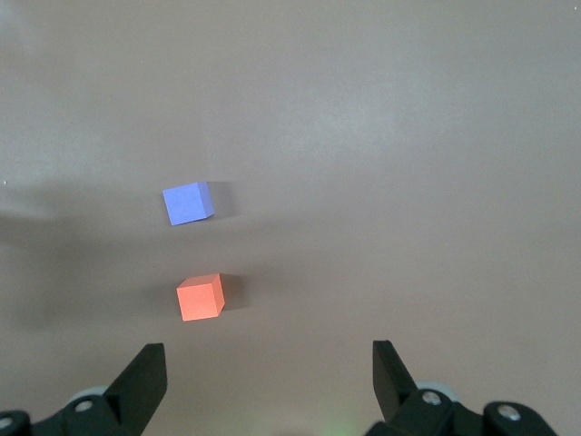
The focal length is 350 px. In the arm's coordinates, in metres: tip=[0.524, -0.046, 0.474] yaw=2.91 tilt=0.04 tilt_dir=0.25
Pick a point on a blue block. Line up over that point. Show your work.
Blue block: at (188, 202)
Where the gripper would land: (293, 216)
Gap right in the picture ≈ -0.169 m
Gap up in the picture ≈ 0.034 m
Picture right, in the arm's axes = (cos(yaw), sin(yaw)) = (cos(2.91), sin(2.91)) = (-0.973, 0.230)
Picture up, in the arm's axes = (-sin(yaw), cos(yaw)) = (-0.230, -0.973)
Move = gap right * picture right + gap up * picture up = -0.169 * (-0.973, 0.230) + 0.034 * (-0.230, -0.973) = (0.157, -0.072) m
Goal = tip + move = (0.524, -0.046) + (0.157, -0.072) = (0.681, -0.118) m
Distance to move = sqrt(0.157^2 + (-0.072)^2) = 0.173 m
Already lined up (within 0.02 m)? 0.173 >= 0.02, so no
